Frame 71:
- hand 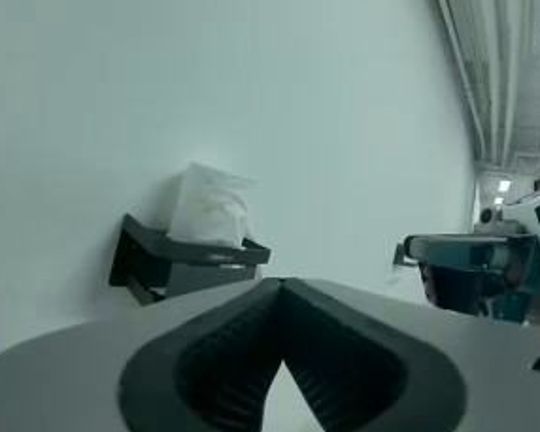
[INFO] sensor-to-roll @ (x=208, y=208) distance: 34 cm.
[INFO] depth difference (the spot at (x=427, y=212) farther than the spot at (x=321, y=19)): 108 cm.
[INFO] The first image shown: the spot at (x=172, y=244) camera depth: 30 cm.
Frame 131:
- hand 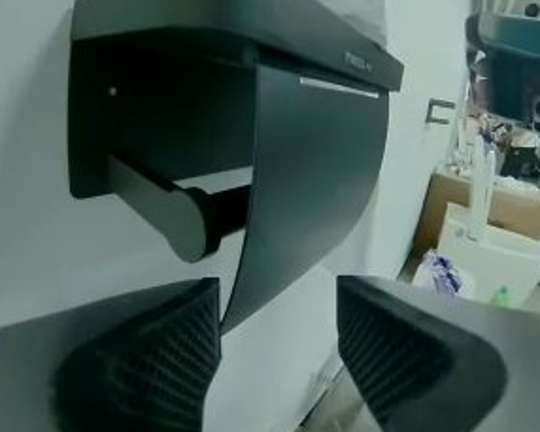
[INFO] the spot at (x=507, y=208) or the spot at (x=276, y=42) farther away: The spot at (x=507, y=208).
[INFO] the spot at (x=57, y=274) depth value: 15 cm.
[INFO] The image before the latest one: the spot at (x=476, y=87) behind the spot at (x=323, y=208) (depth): 139 cm.
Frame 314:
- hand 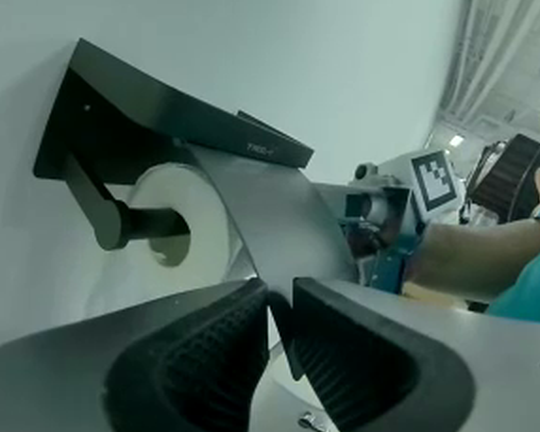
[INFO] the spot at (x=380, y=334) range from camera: 7 cm.
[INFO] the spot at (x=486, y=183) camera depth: 397 cm.
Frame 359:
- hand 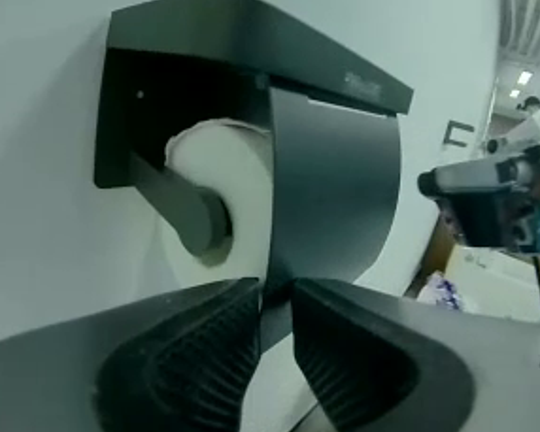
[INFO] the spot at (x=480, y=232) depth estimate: 29 cm.
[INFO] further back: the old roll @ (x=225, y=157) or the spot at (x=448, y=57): The spot at (x=448, y=57).
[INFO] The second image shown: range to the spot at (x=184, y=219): 11 cm.
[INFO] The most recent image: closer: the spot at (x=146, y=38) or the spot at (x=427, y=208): The spot at (x=146, y=38).
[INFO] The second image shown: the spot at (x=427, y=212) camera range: 198 cm.
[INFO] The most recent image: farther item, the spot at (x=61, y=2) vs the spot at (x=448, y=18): The spot at (x=448, y=18).
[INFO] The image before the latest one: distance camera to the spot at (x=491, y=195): 383 cm.
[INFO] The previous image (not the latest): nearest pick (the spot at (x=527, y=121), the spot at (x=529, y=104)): The spot at (x=529, y=104).
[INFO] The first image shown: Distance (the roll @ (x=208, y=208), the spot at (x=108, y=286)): 18 cm.
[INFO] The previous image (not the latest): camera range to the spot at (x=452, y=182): 27 cm.
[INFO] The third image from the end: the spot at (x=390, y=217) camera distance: 95 cm.
